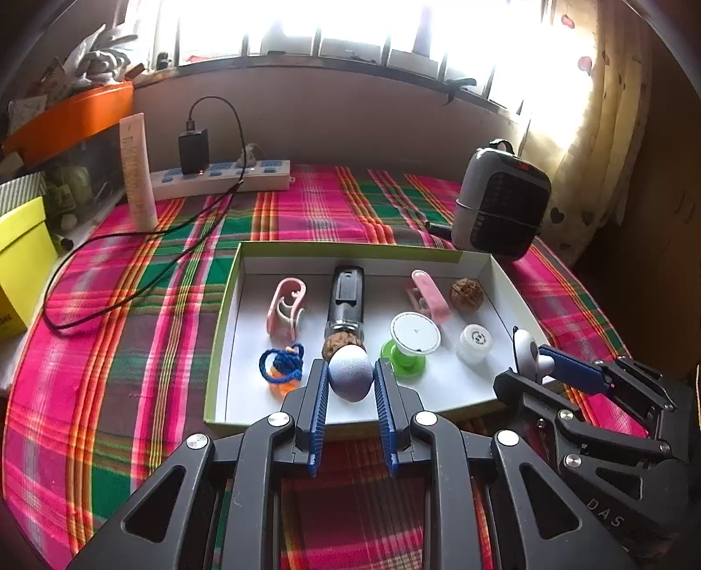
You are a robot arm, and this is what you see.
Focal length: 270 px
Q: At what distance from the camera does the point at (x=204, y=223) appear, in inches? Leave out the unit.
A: 11.0
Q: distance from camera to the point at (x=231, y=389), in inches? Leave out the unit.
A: 5.9
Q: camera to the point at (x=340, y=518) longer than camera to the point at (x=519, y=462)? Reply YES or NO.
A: YES
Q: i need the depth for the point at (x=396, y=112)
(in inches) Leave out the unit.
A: 18.1
